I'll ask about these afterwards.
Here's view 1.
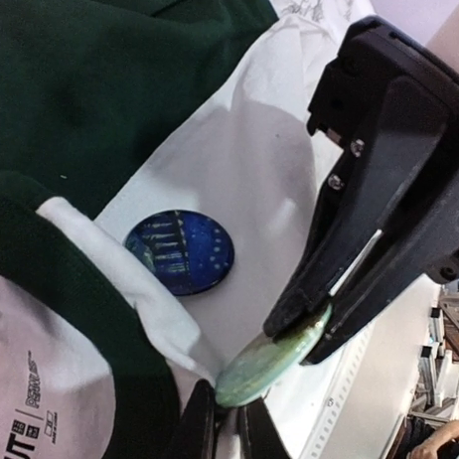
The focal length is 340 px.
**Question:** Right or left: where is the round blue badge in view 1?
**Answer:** Left

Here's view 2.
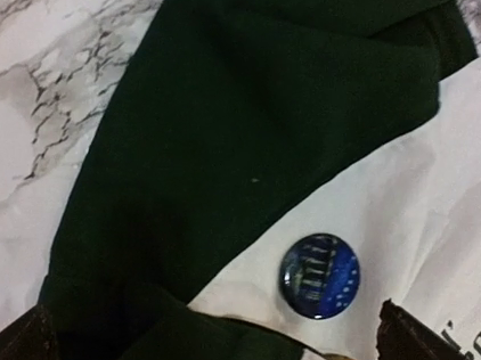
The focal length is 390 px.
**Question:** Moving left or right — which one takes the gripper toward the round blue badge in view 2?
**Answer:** Right

